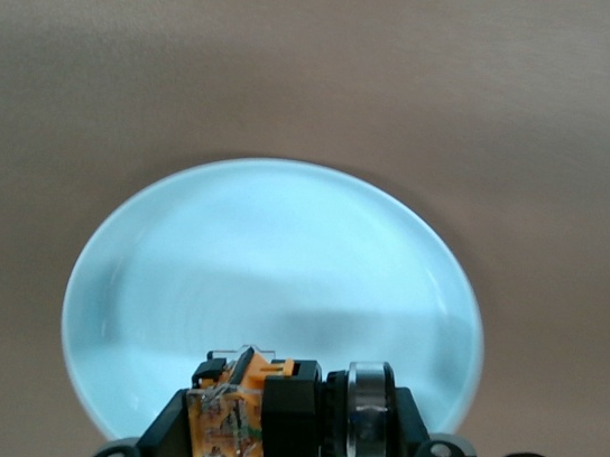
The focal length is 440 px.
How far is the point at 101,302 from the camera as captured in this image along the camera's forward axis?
20.7 centimetres

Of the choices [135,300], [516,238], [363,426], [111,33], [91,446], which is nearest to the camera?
[363,426]

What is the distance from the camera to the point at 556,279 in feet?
0.648

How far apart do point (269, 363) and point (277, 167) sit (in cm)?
7.7

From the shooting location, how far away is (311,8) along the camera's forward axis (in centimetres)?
16.4

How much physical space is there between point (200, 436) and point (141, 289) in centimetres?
9.1

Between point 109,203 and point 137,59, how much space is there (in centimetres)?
6.3

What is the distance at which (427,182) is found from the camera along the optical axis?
0.184m

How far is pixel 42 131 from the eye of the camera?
186mm

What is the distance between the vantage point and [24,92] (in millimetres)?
180

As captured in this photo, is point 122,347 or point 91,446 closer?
point 122,347

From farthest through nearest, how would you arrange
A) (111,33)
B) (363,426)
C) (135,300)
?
(135,300) → (111,33) → (363,426)

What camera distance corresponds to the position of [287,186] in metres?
0.187

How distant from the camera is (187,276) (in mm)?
206

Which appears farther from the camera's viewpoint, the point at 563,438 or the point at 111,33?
the point at 563,438

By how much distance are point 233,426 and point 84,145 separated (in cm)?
13.0

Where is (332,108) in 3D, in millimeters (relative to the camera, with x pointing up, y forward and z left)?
(48, 176, -11)

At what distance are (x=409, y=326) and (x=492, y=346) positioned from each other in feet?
0.148

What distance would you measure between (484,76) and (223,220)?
12.3cm

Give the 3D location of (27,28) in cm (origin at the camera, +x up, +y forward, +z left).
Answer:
(7.7, 17.2, 10.6)

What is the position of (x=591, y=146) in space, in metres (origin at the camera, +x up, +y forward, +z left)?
(0.034, 0.175, -0.119)

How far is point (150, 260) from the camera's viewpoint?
8.02 inches

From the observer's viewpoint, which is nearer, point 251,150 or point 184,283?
point 251,150
